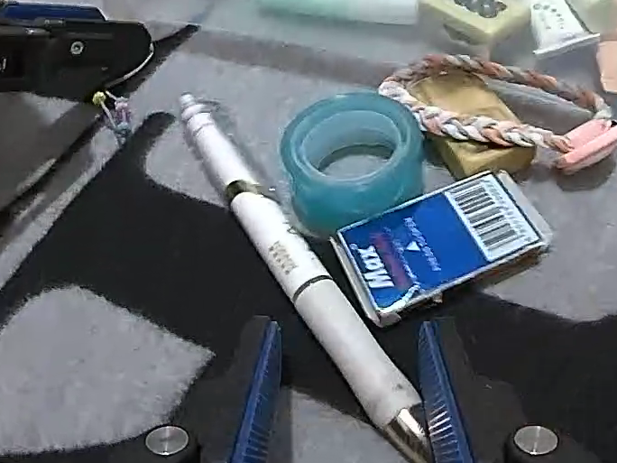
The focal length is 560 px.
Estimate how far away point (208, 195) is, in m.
0.169
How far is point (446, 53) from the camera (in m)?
0.179
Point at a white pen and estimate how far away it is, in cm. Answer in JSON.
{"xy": [387, 395], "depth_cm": 11.4}
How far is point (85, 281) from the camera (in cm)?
15.4
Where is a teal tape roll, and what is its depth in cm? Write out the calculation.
Pixel: (352, 123)
Edges: (290, 182), (418, 128)
Apparent size = sqrt((418 - 290)^2 + (182 - 128)^2) = 139 px
True size: about 3.7 cm
Distance = focal length * true size / apparent size = 560 * 3.7 / 139 = 14.9 cm
